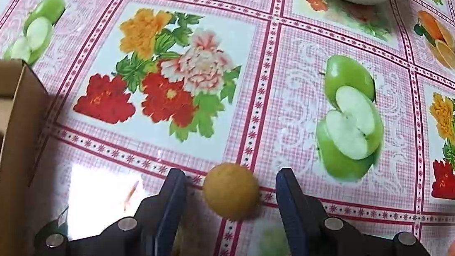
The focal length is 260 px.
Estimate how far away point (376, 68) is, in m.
0.17
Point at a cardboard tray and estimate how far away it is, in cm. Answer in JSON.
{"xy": [20, 102], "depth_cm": 10.1}
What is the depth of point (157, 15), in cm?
17.0
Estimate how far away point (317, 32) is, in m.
0.18
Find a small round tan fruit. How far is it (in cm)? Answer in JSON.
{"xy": [230, 196], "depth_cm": 10.8}
